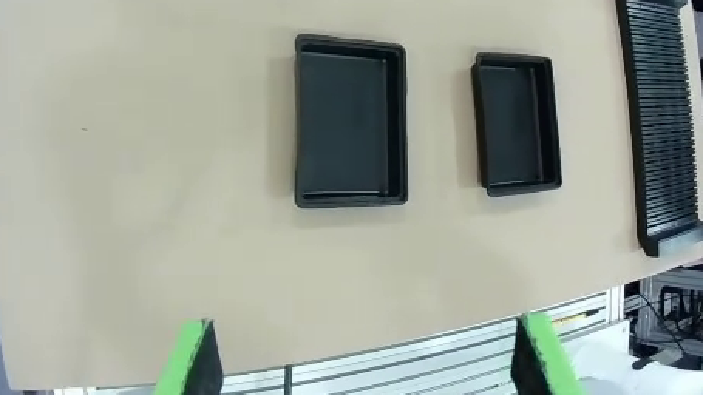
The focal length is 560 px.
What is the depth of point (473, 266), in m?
0.725
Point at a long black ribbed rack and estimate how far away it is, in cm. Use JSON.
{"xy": [666, 198], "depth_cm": 89.2}
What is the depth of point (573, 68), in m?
0.823
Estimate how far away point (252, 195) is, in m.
0.598
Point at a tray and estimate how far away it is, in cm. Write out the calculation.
Location: (351, 82)
Opposite edges: (297, 121), (405, 121)
Span in pixels = 405 − 297 = 108 px
Physical span ≈ 12.9 cm
Distance from the camera = focal length × physical span / span in pixels = 560 × 12.9 / 108 = 66.9 cm
